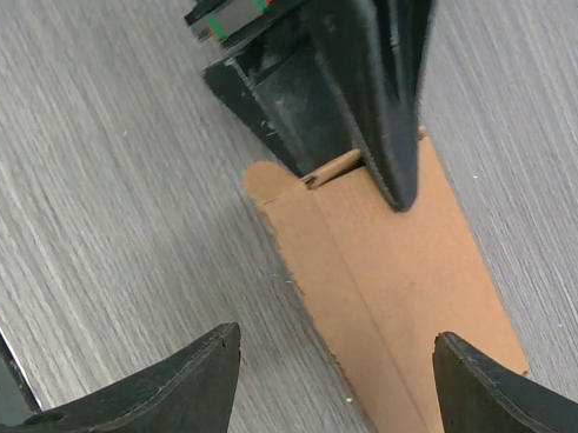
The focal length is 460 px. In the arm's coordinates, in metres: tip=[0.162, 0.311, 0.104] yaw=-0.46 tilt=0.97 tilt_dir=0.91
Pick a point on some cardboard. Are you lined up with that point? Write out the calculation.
Cardboard: pixel (386, 279)
Where the gripper would land if lowered straight down: (334, 337)
Error right in the image ≈ 0.021 m
Error up in the image ≈ 0.020 m
Image right, in the arm's axes = (cos(yaw), sin(yaw)) = (cos(-0.46), sin(-0.46)) = (0.896, -0.444)
Image up, in the arm's axes = (-sin(yaw), cos(yaw)) = (0.444, 0.896)
Move = error right * image right + error up * image up = 0.021 * (0.896, -0.444) + 0.020 * (0.444, 0.896) = (0.028, 0.009) m
Goal = tip + move = (0.162, 0.311) + (0.028, 0.009) = (0.190, 0.320) m
Distance to move = sqrt(0.028^2 + 0.009^2) = 0.029 m
Lined up (within 0.02 m)? 0.029 >= 0.02, so no
